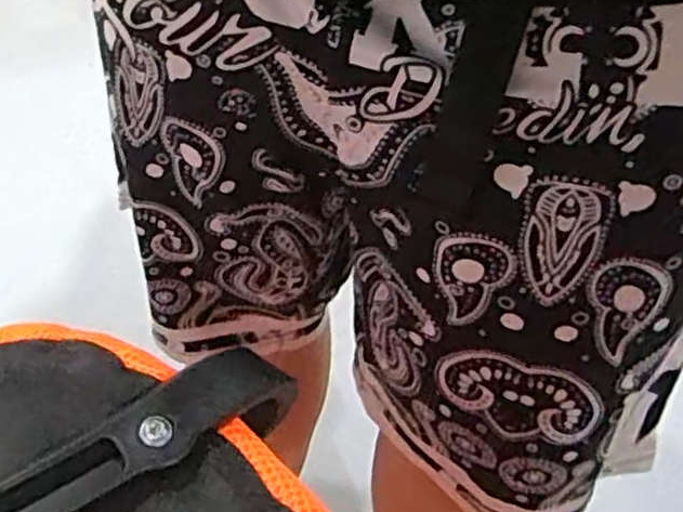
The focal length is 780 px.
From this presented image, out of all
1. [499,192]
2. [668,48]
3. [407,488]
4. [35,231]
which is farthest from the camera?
[35,231]

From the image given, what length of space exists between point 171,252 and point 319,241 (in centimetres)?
9.4

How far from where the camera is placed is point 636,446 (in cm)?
53.8

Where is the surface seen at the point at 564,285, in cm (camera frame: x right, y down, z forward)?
(10.0, 1.1, 38.1)

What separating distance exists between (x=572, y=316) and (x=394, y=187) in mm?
102

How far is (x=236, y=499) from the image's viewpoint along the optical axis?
0.32 m

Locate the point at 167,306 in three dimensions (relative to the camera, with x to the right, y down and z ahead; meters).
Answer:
(-0.117, 0.033, 0.516)

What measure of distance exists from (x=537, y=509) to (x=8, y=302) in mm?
1561

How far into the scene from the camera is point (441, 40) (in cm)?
34.3

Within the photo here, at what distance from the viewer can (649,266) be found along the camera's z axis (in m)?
0.37

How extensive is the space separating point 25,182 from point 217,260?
1.53 m

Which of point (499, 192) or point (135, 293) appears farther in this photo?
point (135, 293)

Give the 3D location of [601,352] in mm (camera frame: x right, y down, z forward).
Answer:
(122, 44, 405)

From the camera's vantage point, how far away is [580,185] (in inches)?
13.91

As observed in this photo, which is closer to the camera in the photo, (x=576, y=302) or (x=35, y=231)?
(x=576, y=302)

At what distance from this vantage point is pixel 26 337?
35.1cm

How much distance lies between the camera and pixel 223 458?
32.6cm

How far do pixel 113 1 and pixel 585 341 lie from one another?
0.29 meters

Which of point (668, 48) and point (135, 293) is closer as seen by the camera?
point (668, 48)

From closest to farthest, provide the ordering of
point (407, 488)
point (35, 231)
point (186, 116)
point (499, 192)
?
point (499, 192), point (186, 116), point (407, 488), point (35, 231)

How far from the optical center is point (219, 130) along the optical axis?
411 millimetres

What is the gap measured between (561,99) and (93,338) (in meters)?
0.23

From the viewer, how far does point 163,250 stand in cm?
48.7
